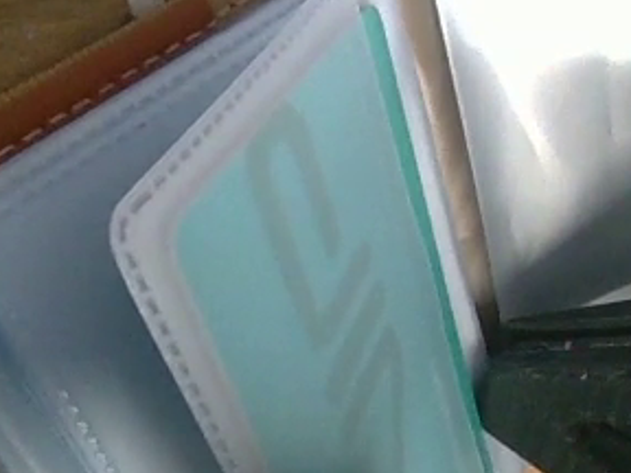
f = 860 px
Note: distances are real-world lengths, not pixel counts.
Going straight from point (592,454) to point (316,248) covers 0.067 m.
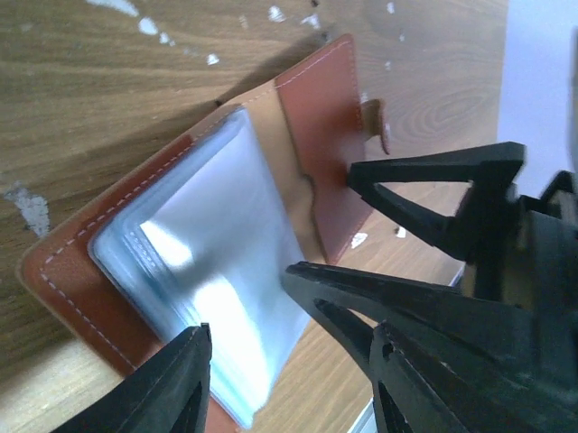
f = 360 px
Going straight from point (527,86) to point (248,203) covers 0.543 m.
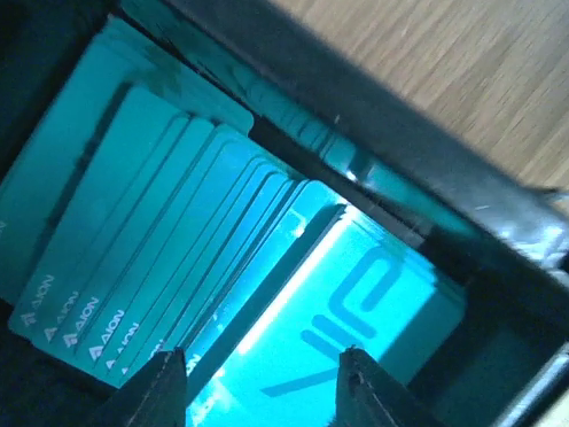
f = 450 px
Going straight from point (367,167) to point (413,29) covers 0.079 m.
